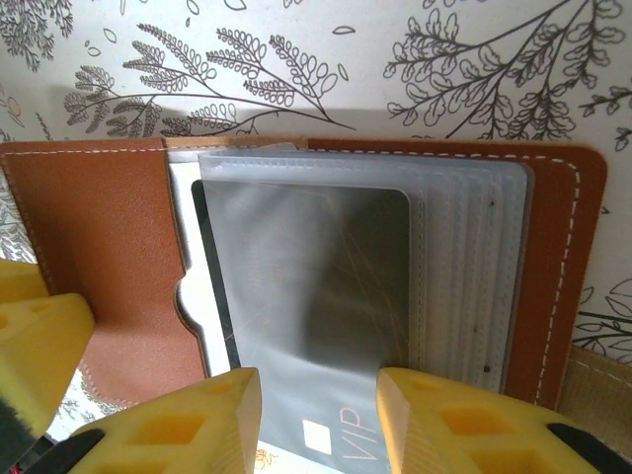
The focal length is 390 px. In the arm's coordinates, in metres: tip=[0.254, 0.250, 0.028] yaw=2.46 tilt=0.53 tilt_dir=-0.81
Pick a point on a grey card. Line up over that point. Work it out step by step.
Grey card: pixel (305, 286)
Going straight down, the gripper lands at: (334, 369)
Error right in the picture ≈ -0.008 m
Error up in the picture ≈ 0.024 m
Picture right, in the arm's axes = (cos(yaw), sin(yaw)) = (cos(2.46), sin(2.46)) = (-0.777, 0.630)
Picture up, in the arm's axes = (-sin(yaw), cos(yaw)) = (-0.630, -0.777)
Move = error right · picture right + error up · picture up = -0.008 · (-0.777, 0.630) + 0.024 · (-0.630, -0.777) = (-0.009, -0.024) m
Goal = tip + move = (0.254, 0.250) + (-0.009, -0.024) = (0.245, 0.226) m
Distance to move = √((-0.009)² + (-0.024)²) = 0.026 m
Already lined up (within 0.02 m)? 0.026 ≥ 0.02, so no
